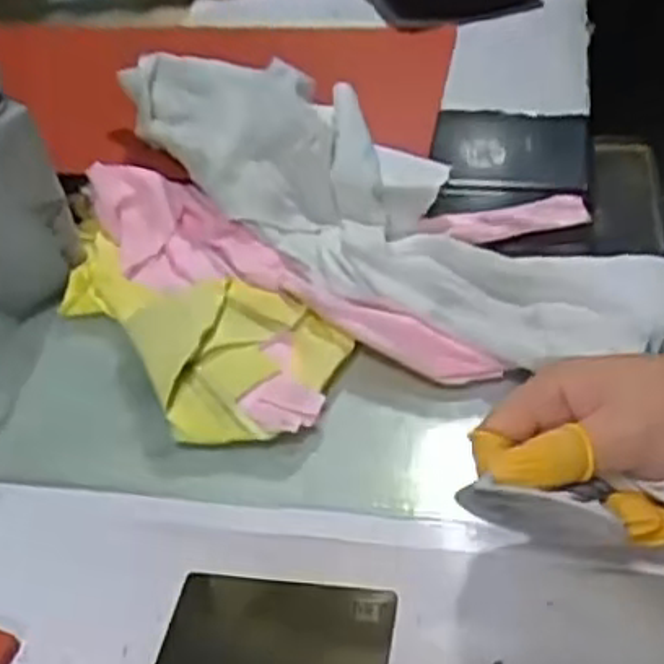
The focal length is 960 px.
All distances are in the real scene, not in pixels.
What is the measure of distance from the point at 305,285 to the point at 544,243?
142mm

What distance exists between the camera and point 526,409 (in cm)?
36.4

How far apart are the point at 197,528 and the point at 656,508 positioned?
18.6cm

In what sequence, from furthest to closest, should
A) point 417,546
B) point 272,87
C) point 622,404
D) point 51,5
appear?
point 51,5 > point 272,87 > point 417,546 > point 622,404

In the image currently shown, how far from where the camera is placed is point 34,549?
402mm

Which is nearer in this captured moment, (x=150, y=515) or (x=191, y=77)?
(x=150, y=515)

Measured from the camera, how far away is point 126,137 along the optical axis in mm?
625

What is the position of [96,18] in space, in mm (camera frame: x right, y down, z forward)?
(-194, -258, 821)

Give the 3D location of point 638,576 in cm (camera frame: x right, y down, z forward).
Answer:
(11.8, 9.4, 36.1)

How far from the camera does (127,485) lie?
1.409 feet

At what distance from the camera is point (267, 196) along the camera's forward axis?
55.0cm

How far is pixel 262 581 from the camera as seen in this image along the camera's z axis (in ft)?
1.243

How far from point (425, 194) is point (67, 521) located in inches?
10.40

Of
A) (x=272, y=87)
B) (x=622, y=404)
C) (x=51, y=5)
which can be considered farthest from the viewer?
(x=51, y=5)

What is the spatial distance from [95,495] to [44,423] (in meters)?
0.061

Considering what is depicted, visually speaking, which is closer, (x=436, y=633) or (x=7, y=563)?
(x=436, y=633)

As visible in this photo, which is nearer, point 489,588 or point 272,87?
point 489,588

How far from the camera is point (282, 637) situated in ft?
1.182

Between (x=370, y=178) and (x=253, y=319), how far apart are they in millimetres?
117

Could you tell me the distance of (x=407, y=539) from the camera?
1.273ft

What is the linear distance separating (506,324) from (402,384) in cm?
6.0

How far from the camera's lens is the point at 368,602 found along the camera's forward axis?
0.363 meters

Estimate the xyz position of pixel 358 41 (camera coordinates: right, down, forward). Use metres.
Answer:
(0.021, -0.223, 0.754)
